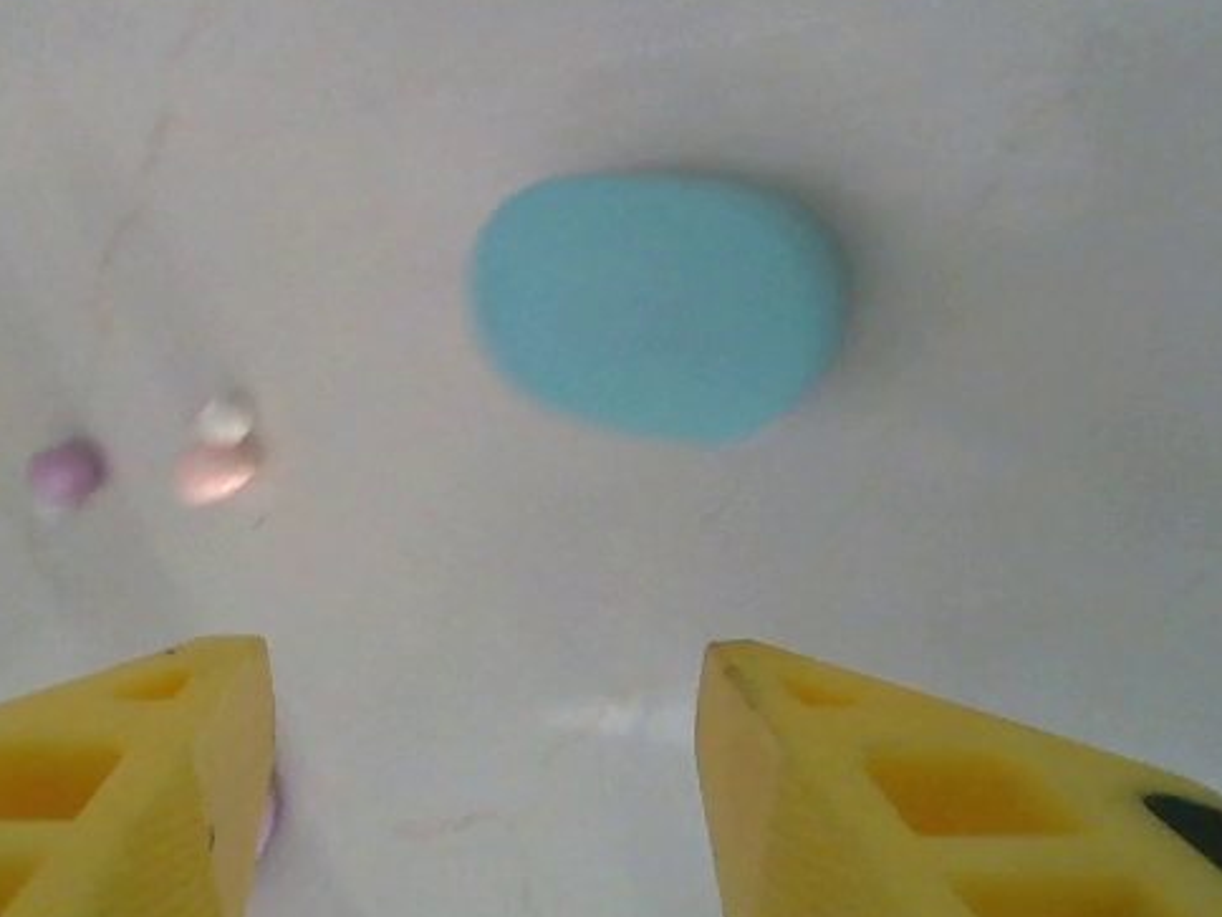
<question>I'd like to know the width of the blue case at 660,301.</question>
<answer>The blue case at 660,301 has a width of 4.1 centimeters.</answer>
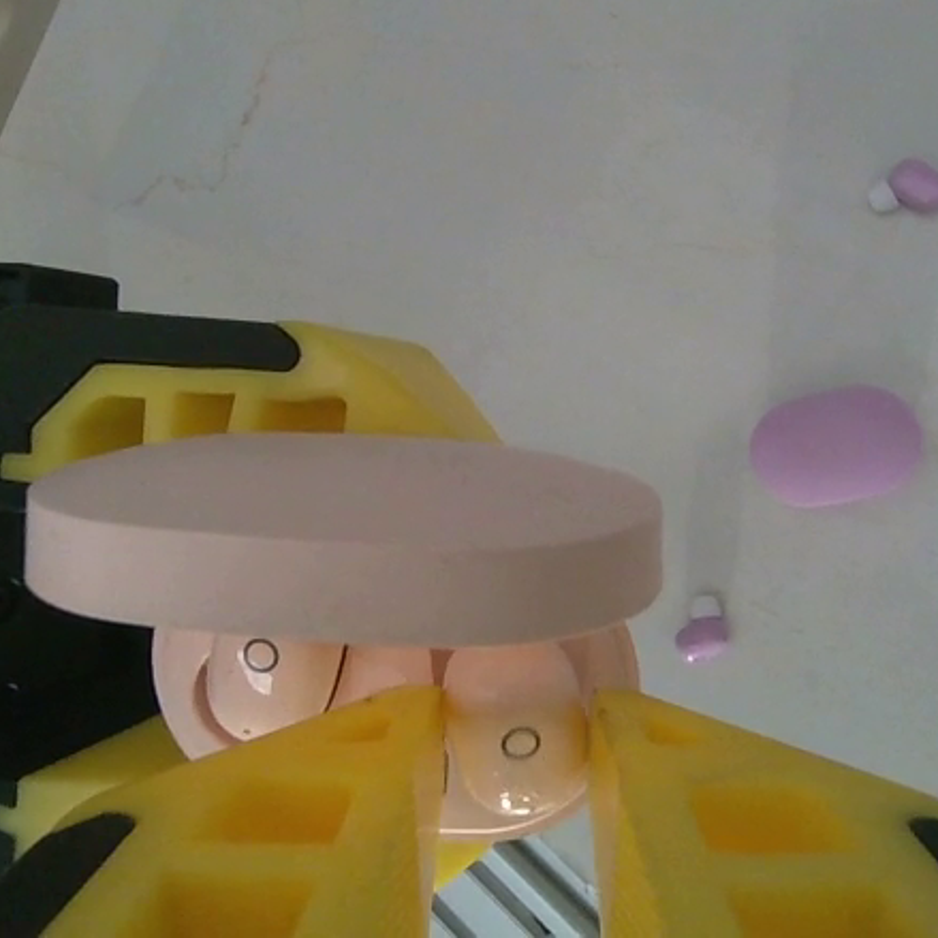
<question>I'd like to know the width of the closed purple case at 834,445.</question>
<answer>The closed purple case at 834,445 has a width of 4.1 centimeters.</answer>
